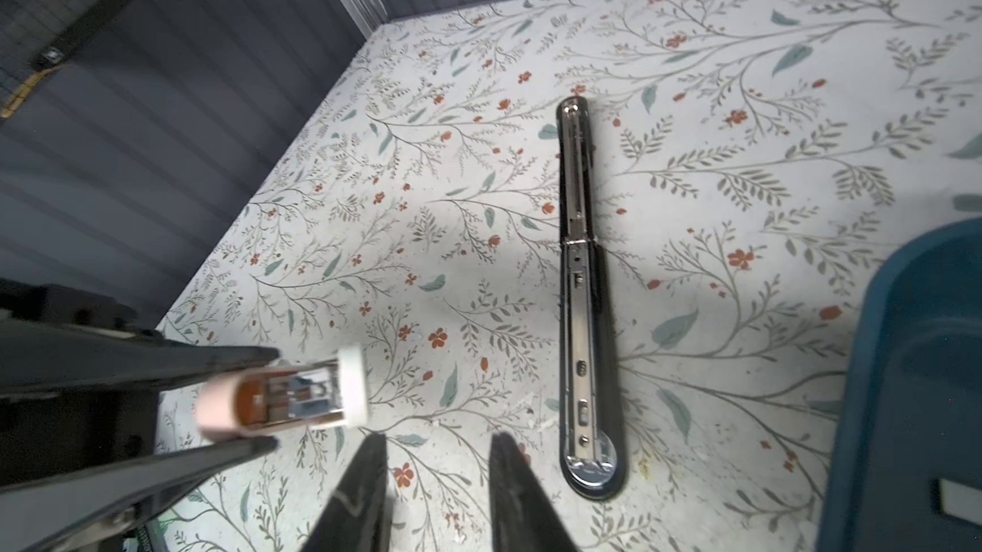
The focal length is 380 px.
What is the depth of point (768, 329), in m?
0.216
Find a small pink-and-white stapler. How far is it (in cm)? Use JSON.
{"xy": [286, 400], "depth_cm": 13.1}
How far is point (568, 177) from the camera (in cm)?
30.4
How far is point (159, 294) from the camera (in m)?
0.607
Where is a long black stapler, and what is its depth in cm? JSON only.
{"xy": [579, 288], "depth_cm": 25.4}
